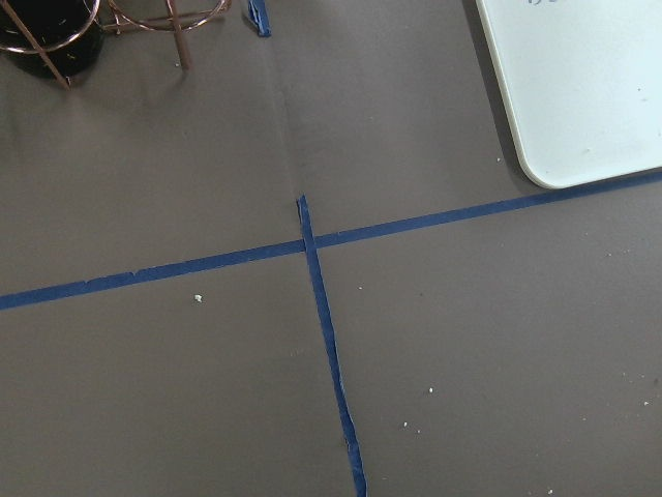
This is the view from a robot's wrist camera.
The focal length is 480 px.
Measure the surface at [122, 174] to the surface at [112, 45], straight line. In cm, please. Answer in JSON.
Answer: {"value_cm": 10.3}
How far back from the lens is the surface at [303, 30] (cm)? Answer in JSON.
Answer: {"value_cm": 40.8}
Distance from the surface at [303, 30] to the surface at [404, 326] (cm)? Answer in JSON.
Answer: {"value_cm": 26.4}
